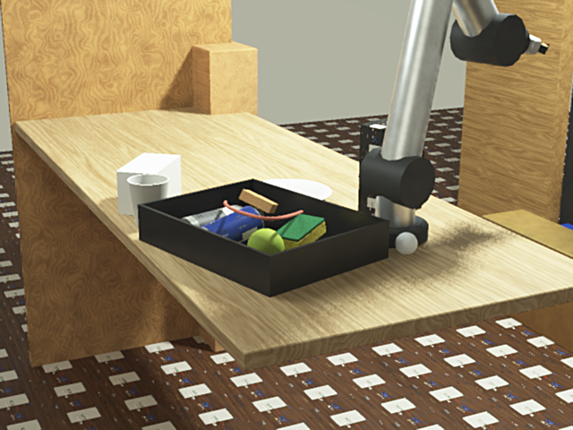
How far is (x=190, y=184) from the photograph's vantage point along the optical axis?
7.555ft

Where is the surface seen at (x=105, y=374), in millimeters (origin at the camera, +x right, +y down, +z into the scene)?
(-608, 536, 3182)

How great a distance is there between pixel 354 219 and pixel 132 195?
0.467 meters

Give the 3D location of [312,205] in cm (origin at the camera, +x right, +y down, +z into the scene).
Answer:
(5.2, -1.9, 193.9)

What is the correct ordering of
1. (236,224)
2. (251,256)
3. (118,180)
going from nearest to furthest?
(251,256) < (236,224) < (118,180)

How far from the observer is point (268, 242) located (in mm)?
1712

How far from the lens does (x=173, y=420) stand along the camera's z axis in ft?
9.508

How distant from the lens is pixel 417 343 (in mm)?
3429

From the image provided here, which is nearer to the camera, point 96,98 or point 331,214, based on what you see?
point 331,214

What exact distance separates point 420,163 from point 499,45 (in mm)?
284

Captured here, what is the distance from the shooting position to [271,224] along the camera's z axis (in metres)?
1.997

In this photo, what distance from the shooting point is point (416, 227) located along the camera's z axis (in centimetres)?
187.8

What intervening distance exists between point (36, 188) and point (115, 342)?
63.5 centimetres

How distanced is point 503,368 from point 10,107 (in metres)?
1.840

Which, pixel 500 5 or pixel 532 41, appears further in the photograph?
pixel 500 5

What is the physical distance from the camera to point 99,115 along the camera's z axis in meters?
3.085

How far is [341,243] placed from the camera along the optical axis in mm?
1714
